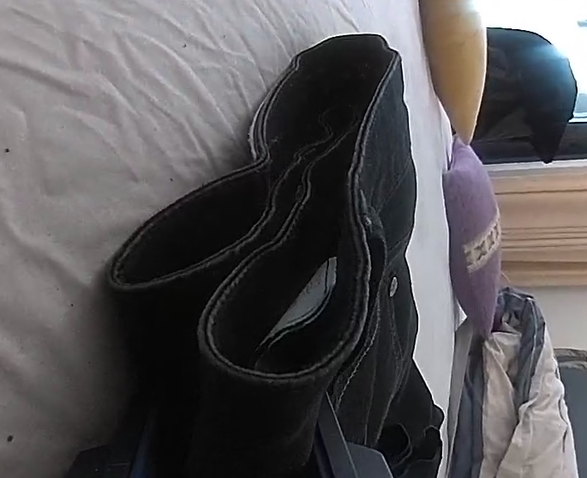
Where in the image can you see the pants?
(314, 267)

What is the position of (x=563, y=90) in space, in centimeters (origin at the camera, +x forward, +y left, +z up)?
(209.9, -122.3, 67.5)

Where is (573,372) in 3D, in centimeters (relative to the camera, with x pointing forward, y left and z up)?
(238.7, -145.8, -64.9)

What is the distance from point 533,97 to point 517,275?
113.5 cm

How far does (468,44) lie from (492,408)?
926mm

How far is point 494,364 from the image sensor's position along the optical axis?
1.37m

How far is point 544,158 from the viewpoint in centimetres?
245.0

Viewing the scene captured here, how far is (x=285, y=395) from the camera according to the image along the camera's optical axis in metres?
0.08

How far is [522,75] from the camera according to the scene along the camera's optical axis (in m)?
2.11

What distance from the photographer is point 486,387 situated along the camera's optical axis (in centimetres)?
135.7

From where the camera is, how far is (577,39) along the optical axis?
2.69 metres

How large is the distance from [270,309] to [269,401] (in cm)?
2.9

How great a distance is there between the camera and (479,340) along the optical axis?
143.0 cm

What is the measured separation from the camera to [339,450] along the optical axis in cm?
9.4
